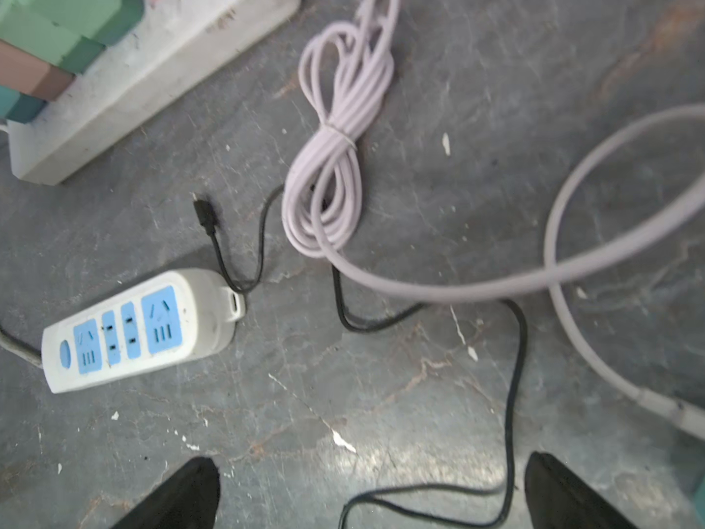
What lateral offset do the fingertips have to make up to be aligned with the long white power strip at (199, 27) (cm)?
9.8 cm left.
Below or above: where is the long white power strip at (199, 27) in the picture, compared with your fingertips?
Above.
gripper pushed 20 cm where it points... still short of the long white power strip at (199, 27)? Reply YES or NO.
NO.
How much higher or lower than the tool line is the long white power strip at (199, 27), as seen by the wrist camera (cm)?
12.5 cm up.
